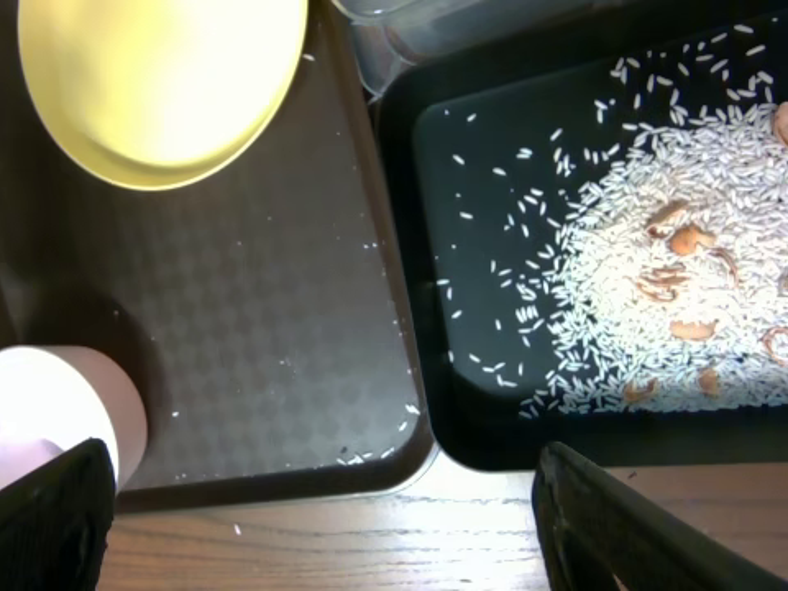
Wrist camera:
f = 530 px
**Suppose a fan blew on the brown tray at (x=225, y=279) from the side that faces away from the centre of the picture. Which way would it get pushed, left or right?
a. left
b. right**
b.

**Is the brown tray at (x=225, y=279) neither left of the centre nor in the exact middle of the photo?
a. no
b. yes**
a.

